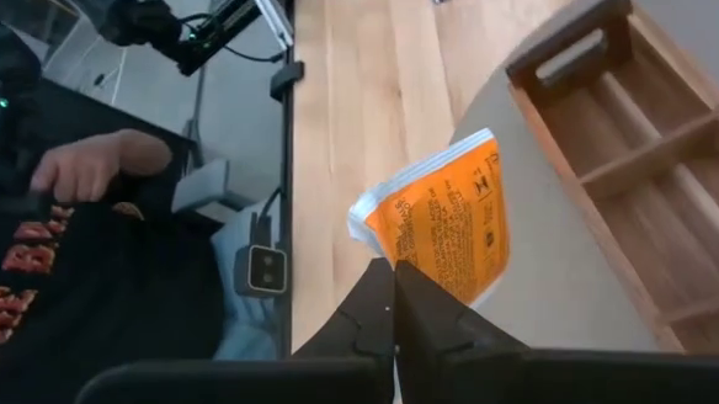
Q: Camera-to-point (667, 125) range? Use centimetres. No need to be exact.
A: Close to 23 cm.
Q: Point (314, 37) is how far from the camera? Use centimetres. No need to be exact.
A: Close to 51 cm.
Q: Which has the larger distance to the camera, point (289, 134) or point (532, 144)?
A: Looks like point (289, 134).
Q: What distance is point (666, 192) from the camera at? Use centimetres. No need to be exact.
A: Close to 22 cm.
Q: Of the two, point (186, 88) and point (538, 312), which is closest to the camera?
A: The nearer one is point (538, 312).
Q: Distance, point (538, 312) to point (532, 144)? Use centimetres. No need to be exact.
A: The distance is about 12 cm.
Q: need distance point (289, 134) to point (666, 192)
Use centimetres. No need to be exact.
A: I'd say 37 cm.
